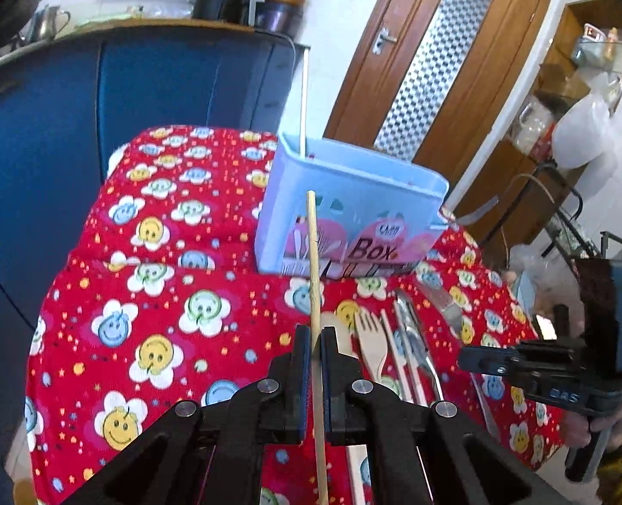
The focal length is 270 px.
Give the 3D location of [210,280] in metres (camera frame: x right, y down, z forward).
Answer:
(-0.084, 0.022, 0.210)

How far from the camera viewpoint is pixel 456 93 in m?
1.132

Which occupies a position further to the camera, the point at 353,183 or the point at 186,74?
the point at 186,74

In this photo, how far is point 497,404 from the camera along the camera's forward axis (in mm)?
189

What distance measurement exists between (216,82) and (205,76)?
76 mm

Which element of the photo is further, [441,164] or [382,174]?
[441,164]

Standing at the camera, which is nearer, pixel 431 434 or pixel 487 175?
pixel 431 434

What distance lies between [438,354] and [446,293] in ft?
0.297

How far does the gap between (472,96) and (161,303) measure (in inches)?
64.82

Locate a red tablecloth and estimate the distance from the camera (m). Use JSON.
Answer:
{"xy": [159, 306], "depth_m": 0.177}

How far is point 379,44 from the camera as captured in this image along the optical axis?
1099mm

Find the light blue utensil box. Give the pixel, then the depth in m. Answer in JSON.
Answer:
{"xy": [350, 211], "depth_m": 0.205}

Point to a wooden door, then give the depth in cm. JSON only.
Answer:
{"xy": [432, 68], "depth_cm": 109.7}

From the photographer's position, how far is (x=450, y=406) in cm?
6.2

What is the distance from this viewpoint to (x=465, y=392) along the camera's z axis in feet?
0.637

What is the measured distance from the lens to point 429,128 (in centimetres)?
131.8

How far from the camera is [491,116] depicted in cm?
112.2

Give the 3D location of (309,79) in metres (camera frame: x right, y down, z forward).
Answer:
(-0.013, -1.023, 1.337)

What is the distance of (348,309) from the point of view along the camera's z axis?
0.759ft

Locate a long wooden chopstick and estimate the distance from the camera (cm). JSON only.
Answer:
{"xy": [313, 249], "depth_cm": 14.1}

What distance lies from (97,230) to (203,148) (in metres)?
0.215

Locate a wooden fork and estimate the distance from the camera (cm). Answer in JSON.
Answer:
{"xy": [370, 340], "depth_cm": 20.6}
